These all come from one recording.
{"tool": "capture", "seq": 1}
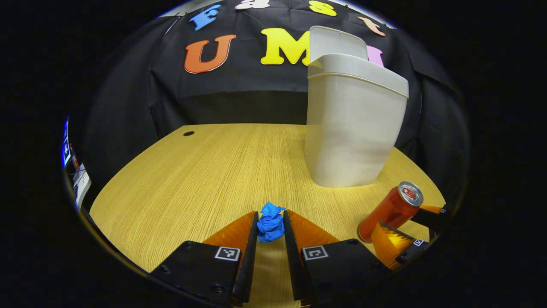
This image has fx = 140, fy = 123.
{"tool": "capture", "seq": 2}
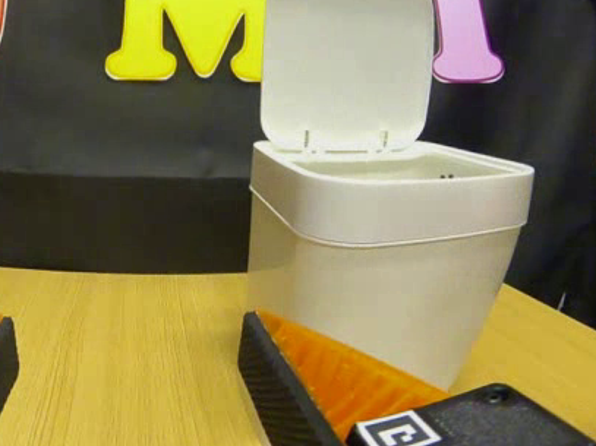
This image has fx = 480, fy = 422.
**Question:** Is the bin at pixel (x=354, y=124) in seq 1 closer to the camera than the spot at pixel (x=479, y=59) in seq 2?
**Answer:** Yes.

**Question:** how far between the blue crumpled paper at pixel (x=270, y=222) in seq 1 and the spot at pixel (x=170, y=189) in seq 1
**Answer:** About 28.2cm.

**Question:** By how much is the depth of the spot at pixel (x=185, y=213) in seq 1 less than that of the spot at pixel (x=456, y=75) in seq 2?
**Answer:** 54.9cm.

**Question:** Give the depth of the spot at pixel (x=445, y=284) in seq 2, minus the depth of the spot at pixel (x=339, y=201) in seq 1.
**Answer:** 7.1cm.

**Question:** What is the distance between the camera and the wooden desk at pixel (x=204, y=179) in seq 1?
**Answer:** About 30.1cm.

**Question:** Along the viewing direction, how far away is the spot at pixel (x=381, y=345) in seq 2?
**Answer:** About 32.5cm.

